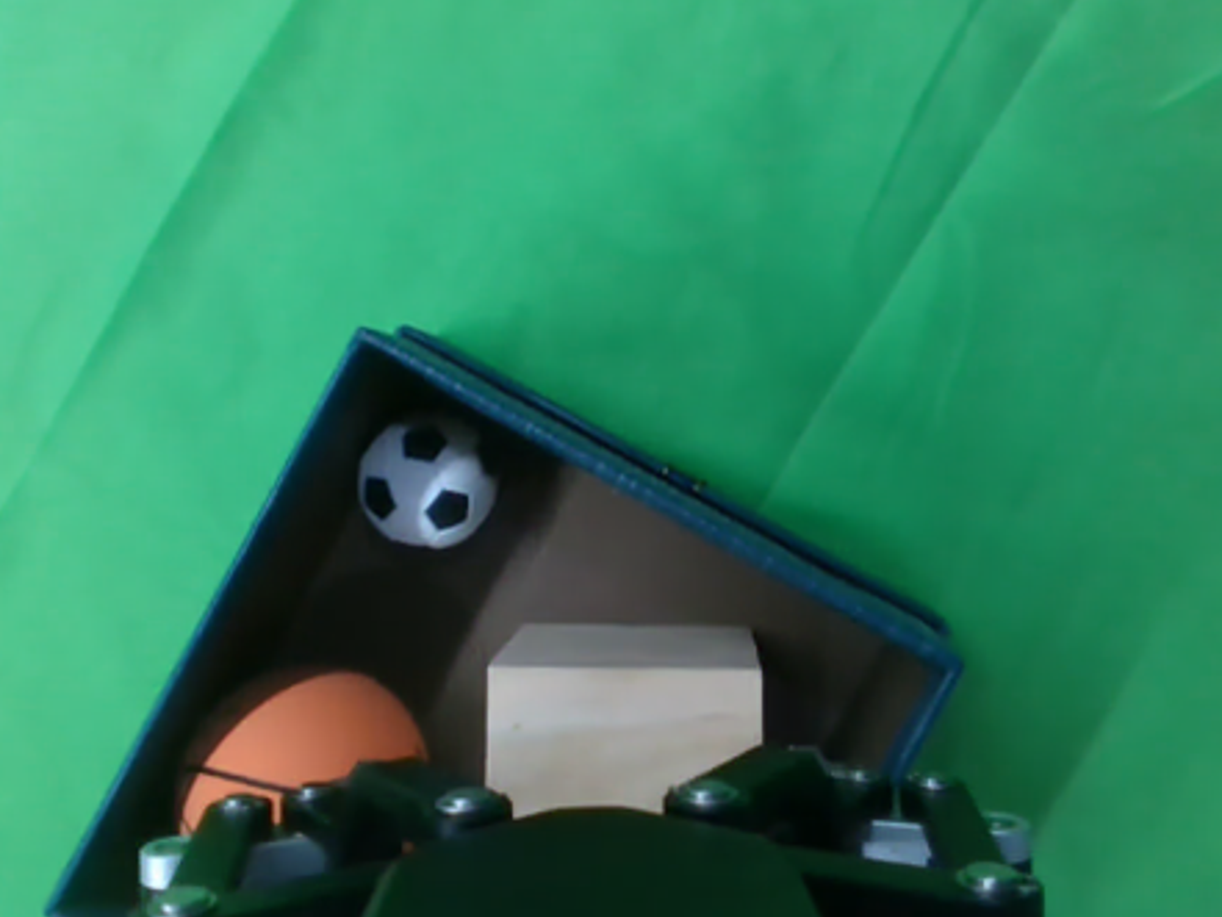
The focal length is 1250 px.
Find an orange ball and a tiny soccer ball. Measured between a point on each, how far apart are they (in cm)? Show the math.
Orange ball: pixel (328, 721), depth ~ 28.7 cm
Tiny soccer ball: pixel (425, 477), depth ~ 29.8 cm
Offset across the image ~ 5.9 cm
Depth offset = 29.8 - 28.7 = 1.1 cm
Distance = sqrt(offset across the image**2 + depth offset**2) = sqrt(5.9**2 + 1.1**2) = 6.0 cm
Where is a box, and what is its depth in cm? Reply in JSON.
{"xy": [611, 544], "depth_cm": 33.1}
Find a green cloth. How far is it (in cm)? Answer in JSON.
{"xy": [968, 225], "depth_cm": 32.9}
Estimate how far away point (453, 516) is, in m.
0.302
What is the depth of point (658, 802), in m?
0.265
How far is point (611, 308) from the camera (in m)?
0.336
